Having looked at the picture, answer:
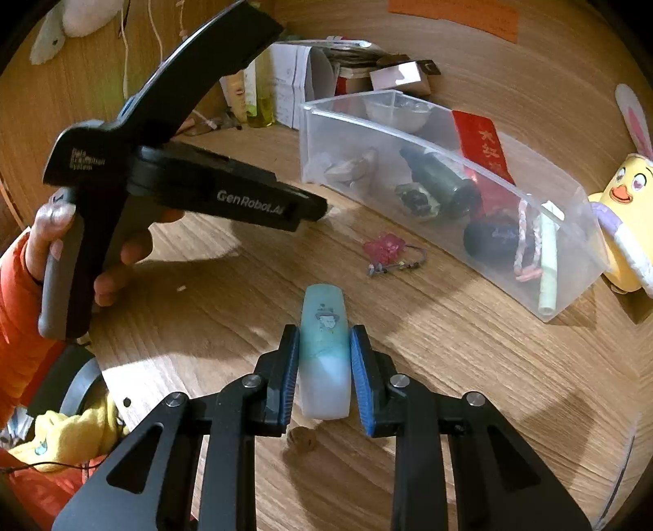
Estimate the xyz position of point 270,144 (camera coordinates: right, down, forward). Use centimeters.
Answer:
(-6.8, -16.6, 29.9)

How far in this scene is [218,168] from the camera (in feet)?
0.285

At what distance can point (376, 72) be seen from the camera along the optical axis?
0.272m

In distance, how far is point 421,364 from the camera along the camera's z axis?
123mm

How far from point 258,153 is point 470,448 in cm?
32.6

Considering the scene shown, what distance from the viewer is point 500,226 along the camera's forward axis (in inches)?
5.08

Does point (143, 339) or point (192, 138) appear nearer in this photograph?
point (143, 339)

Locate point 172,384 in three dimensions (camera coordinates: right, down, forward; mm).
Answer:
(-82, 63, 110)

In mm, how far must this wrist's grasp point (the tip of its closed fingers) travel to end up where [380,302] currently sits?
43

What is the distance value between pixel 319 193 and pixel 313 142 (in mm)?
47

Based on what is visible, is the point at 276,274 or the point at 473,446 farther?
the point at 276,274

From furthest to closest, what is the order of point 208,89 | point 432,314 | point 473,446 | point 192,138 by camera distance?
point 192,138
point 432,314
point 208,89
point 473,446

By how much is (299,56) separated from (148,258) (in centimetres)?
29.9

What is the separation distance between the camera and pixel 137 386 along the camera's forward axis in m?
0.105

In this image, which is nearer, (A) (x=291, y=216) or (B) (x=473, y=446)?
(B) (x=473, y=446)

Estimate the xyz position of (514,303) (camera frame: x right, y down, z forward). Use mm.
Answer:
(144, 25, 147)

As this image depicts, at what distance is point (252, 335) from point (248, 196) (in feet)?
0.246

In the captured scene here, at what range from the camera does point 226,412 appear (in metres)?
0.062

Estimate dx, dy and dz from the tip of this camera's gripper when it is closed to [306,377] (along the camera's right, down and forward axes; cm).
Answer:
(-0.8, 1.1, -2.5)

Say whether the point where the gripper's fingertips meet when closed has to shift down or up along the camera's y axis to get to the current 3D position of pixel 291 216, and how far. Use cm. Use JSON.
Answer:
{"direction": "up", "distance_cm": 6.3}

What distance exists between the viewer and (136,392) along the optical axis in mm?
103

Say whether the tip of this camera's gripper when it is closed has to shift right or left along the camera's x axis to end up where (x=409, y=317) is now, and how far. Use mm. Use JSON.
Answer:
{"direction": "right", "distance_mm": 51}

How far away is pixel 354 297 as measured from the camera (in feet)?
0.496

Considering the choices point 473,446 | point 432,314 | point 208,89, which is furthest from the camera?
point 432,314

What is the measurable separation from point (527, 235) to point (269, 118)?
1.259 ft

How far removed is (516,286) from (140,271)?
0.283m

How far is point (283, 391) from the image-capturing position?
0.247 ft
